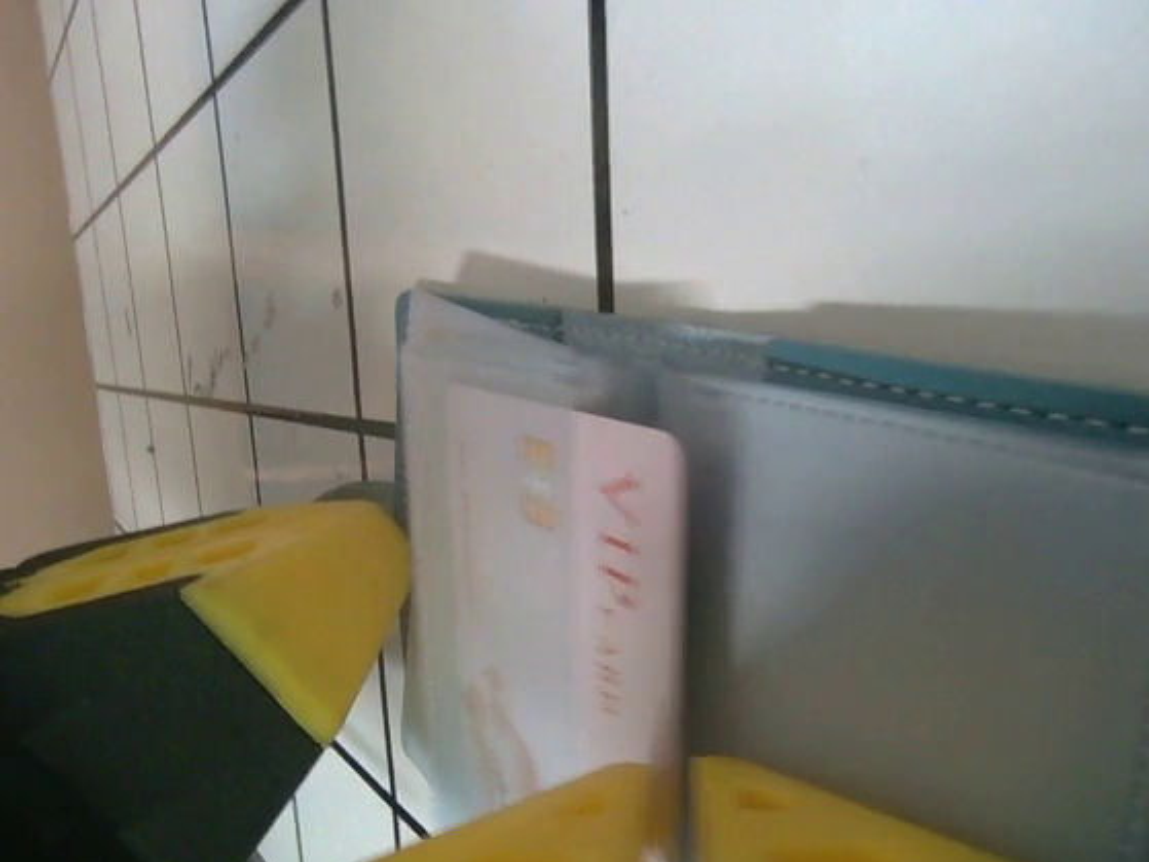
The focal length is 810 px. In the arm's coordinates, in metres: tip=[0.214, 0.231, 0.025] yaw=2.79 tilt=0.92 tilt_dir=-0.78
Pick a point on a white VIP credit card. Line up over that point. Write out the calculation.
White VIP credit card: pixel (558, 597)
Where the gripper would land: (770, 761)
Error right in the picture: about -0.019 m
Error up in the picture: about 0.022 m
Picture right, in the arm's axes = (cos(yaw), sin(yaw)) = (cos(2.79), sin(2.79)) = (-0.939, 0.344)
Picture up, in the arm's axes = (-sin(yaw), cos(yaw)) = (-0.344, -0.939)
Move = error right * picture right + error up * picture up = -0.019 * (-0.939, 0.344) + 0.022 * (-0.344, -0.939) = (0.010, -0.027) m
Target = tip + move = (0.214, 0.231) + (0.010, -0.027) = (0.224, 0.204) m
Distance to move = sqrt(0.010^2 + (-0.027)^2) = 0.029 m
Lined up before moving (within 0.02 m)? 0.029 >= 0.02, so no
